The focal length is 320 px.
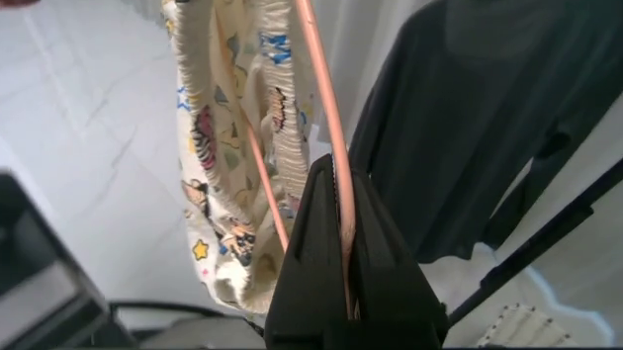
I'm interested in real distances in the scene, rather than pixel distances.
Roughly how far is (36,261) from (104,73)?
1857 mm

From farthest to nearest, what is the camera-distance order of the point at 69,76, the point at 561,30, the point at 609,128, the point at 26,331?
the point at 69,76 > the point at 609,128 > the point at 561,30 > the point at 26,331

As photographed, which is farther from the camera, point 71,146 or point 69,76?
point 69,76

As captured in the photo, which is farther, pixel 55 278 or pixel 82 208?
pixel 82 208

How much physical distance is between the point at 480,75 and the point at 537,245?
1.077 feet

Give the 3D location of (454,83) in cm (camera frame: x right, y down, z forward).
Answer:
(20.9, -13.4, 46.6)

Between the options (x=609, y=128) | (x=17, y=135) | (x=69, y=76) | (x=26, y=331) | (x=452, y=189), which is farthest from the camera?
(x=69, y=76)

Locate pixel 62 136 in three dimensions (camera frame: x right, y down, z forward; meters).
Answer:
(-1.159, -0.177, 1.439)

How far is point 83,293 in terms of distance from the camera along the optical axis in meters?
0.350

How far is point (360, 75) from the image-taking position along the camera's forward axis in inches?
54.14

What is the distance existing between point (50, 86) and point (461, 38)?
6.769ft

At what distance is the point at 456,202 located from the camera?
0.673 metres

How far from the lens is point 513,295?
121.8 cm

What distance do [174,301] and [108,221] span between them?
43.4 centimetres

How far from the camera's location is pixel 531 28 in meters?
0.417

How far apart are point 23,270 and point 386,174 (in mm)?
538

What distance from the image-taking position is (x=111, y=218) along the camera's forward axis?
1.193 m

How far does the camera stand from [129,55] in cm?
199.0

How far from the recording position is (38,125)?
146.6cm

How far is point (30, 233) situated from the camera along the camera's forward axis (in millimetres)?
387

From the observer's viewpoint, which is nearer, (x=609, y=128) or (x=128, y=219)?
(x=609, y=128)

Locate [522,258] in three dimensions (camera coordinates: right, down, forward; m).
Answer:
(0.395, 0.157, 0.592)

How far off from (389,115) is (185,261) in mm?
933
